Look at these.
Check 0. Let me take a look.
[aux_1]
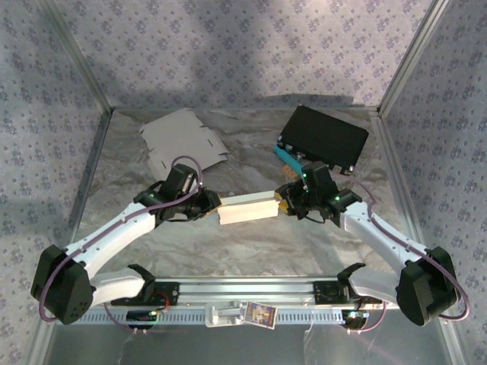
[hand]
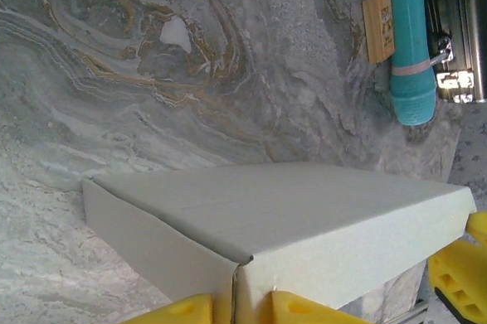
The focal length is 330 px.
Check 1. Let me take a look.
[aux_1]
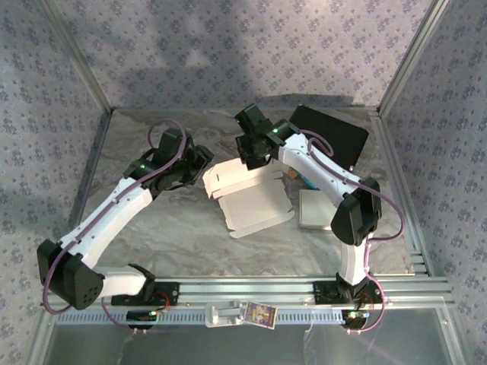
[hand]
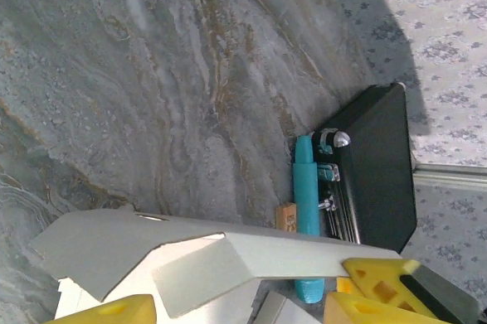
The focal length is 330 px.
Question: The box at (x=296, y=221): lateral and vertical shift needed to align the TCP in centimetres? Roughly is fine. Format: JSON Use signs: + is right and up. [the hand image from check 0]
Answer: {"right_cm": 2, "up_cm": 1}

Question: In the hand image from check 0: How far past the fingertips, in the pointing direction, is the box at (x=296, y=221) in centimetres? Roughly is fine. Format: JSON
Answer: {"answer_cm": 3}

